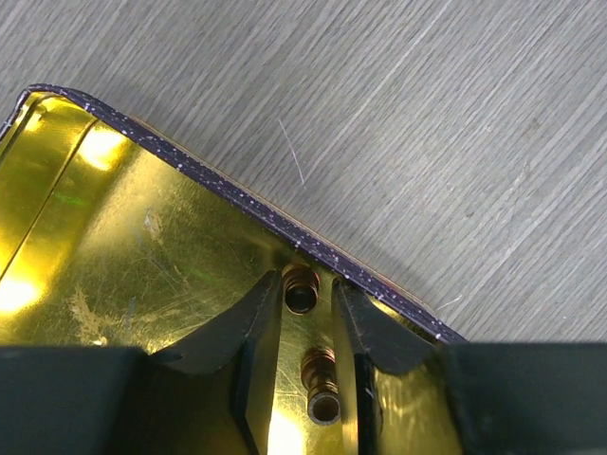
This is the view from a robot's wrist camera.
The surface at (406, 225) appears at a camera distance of 17 cm.
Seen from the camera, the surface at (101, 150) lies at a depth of 17 cm.
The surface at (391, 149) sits 17 cm from the camera.
